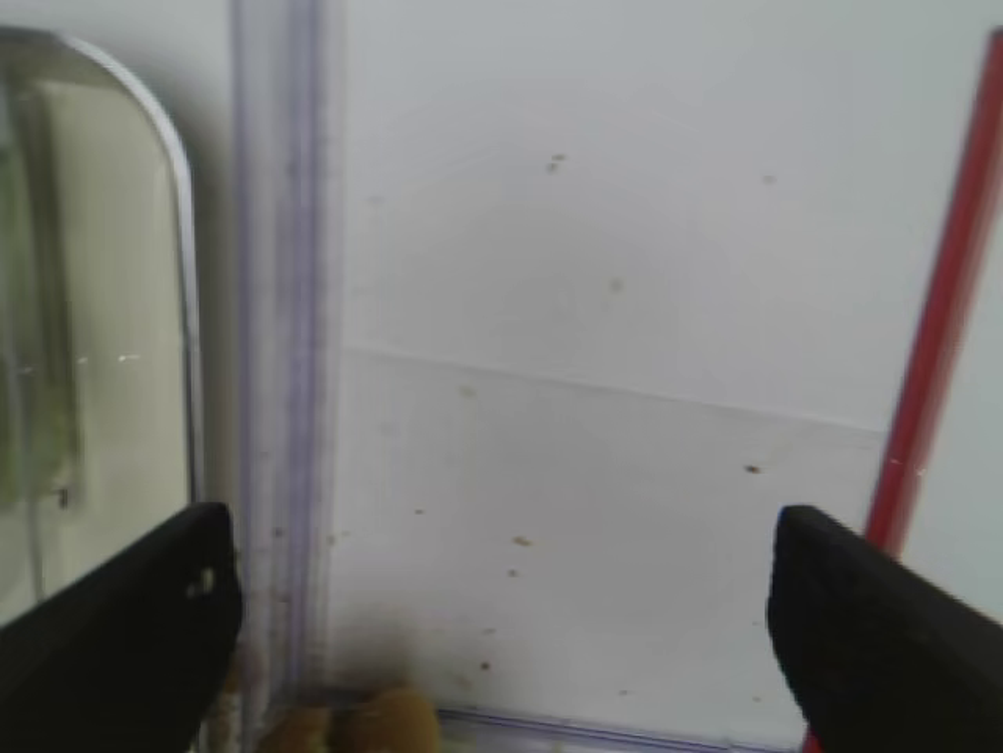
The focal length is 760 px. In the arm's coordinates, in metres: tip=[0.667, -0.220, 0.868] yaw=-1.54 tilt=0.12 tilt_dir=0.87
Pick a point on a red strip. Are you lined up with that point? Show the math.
Red strip: at (969, 215)
Going straight down, the gripper lands at: (532, 372)
Error right in the image ≈ 0.108 m
Error up in the image ≈ 0.044 m
Image right, in the arm's axes = (cos(yaw), sin(yaw)) = (cos(-1.54), sin(-1.54)) = (0.031, -1.000)
Image up, in the arm's axes = (-sin(yaw), cos(yaw)) = (1.000, 0.031)
Move = error right × image right + error up × image up = 0.108 × (0.031, -1.000) + 0.044 × (1.000, 0.031) = (0.047, -0.107) m
New position = tip + move = (0.667, -0.220) + (0.047, -0.107) = (0.714, -0.327) m
Length of the move = √(0.047² + (-0.107)²) = 0.117 m
Lined up (within 0.02 m)? 0.117 ≥ 0.02, so no
